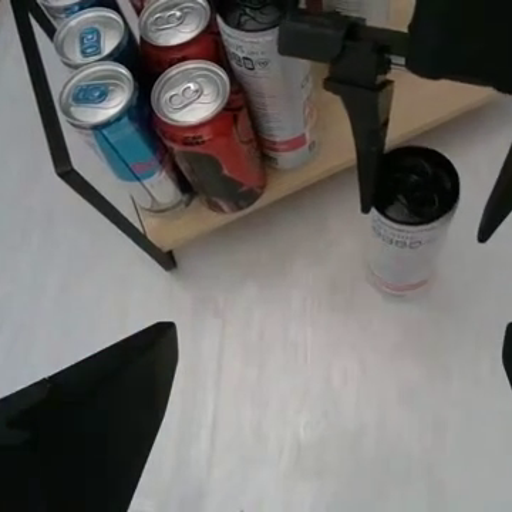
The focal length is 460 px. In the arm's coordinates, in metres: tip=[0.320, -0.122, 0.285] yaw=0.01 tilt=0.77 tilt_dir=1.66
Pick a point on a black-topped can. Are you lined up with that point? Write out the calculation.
Black-topped can: pixel (418, 184)
Spot straight below the gripper: (337, 428)
Offset right in the image: about 0.053 m
Offset up in the image: about 0.125 m
Image right, in the arm's axes = (cos(yaw), sin(yaw)) = (cos(0.01), sin(0.01)) = (1.000, 0.010)
Image up, in the arm's axes = (-sin(yaw), cos(yaw)) = (-0.010, 1.000)
Move = offset right * image right + offset up * image up = 0.053 * (1.000, 0.010) + 0.125 * (-0.010, 1.000) = (0.052, 0.126) m
New position = tip + move = (0.320, -0.122) + (0.052, 0.126) = (0.372, 0.004) m
Length of the move = sqrt(0.052^2 + 0.126^2) = 0.136 m
Lined up (within 0.02 m)? 0.136 >= 0.02, so no
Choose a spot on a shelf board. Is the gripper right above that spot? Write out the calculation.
Shelf board: pixel (430, 101)
Spot straight below the gripper: (337, 428)
Offset right in the image: about 0.098 m
Offset up in the image: about 0.282 m
Image right, in the arm's axes = (cos(yaw), sin(yaw)) = (cos(0.01), sin(0.01)) = (1.000, 0.010)
Image up, in the arm's axes = (-sin(yaw), cos(yaw)) = (-0.010, 1.000)
Move = offset right * image right + offset up * image up = 0.098 * (1.000, 0.010) + 0.282 * (-0.010, 1.000) = (0.095, 0.283) m
New position = tip + move = (0.320, -0.122) + (0.095, 0.283) = (0.415, 0.161) m
Length of the move = sqrt(0.095^2 + 0.283^2) = 0.299 m
Lined up (within 0.02 m)? 0.299 >= 0.02, so no
